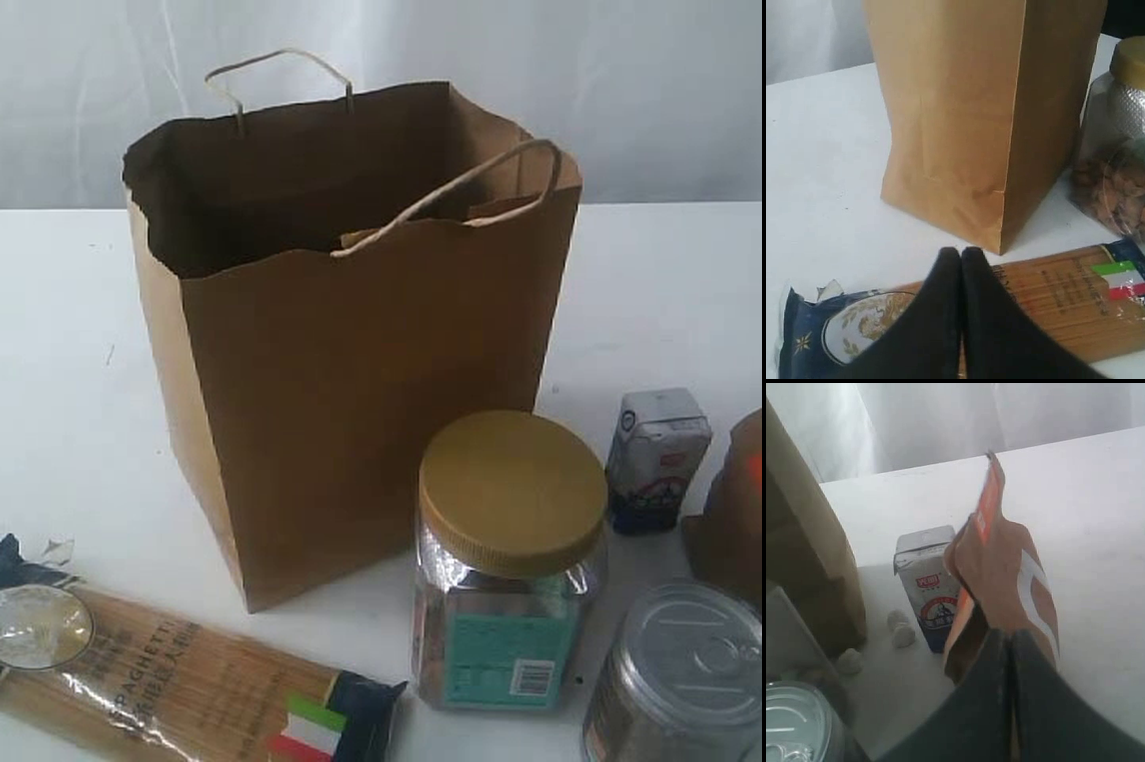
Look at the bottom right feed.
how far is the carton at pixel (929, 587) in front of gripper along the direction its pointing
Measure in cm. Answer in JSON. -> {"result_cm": 18}
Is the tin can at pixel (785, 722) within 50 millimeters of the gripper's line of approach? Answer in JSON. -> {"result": false}
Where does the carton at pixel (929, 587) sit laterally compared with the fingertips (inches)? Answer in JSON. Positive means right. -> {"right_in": -2}
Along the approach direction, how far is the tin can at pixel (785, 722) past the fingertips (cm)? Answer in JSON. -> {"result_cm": 4}
